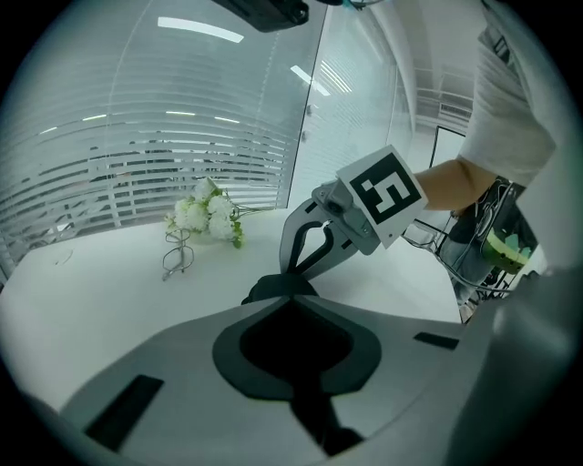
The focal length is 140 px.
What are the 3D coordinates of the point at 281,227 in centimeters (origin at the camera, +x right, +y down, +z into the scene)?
(-3.2, -1.5, 38.9)

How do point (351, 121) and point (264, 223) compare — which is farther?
point (351, 121)

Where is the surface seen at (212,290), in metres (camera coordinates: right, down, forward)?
(-0.109, 0.080, 0.166)

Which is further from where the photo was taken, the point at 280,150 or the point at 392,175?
the point at 280,150

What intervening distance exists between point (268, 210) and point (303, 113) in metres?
0.38

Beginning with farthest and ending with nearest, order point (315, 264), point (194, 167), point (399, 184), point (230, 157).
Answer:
1. point (230, 157)
2. point (194, 167)
3. point (315, 264)
4. point (399, 184)

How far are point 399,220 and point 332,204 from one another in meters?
0.07

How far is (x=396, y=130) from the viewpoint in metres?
1.13

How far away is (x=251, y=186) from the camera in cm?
42.4

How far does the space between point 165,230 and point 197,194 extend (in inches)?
4.62

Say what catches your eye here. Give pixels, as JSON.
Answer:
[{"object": "case", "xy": [273, 288]}]

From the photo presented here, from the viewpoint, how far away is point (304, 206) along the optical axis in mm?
169

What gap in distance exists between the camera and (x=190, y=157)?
269mm

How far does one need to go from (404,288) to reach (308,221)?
0.944 feet

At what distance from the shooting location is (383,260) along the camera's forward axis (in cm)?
34.2

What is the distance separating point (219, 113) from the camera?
25.4 cm

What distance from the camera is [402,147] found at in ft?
5.17

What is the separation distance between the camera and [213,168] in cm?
32.1
